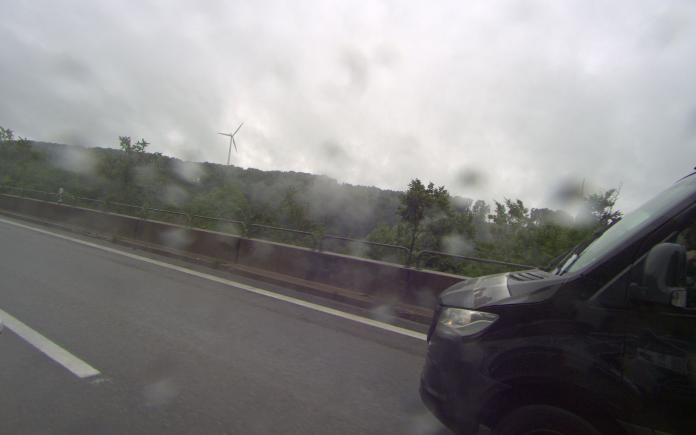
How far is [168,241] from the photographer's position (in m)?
11.7

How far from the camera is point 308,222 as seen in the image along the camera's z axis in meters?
23.3

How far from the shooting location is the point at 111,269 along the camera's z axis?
25.7 feet

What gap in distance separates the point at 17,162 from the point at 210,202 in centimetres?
2550

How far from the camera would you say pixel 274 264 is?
9381mm

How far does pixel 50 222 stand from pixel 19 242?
635 cm

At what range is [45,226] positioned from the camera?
47.7ft

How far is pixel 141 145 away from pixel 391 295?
32.1 m

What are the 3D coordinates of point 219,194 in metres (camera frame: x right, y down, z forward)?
(-11.24, -1.89, 32.22)

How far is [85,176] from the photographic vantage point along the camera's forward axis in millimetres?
33670

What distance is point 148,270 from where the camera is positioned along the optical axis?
26.8 ft

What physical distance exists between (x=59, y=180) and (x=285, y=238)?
21.3 m

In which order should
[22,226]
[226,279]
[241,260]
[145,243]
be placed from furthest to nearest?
[22,226] → [145,243] → [241,260] → [226,279]

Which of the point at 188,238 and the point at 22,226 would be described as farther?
the point at 22,226

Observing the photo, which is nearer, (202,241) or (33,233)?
(202,241)

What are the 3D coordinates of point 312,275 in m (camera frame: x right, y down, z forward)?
(-0.84, 1.33, 8.77)

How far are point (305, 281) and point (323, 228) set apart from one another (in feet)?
54.2

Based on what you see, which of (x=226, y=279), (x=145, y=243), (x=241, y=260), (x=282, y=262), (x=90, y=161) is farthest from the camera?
(x=90, y=161)

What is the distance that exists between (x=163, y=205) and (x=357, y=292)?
107 ft

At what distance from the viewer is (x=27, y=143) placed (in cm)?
4017

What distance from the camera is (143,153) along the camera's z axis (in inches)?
1288

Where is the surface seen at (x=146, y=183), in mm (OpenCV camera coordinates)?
(-18358, -3011, 33510)

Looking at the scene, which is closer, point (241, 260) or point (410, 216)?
point (241, 260)
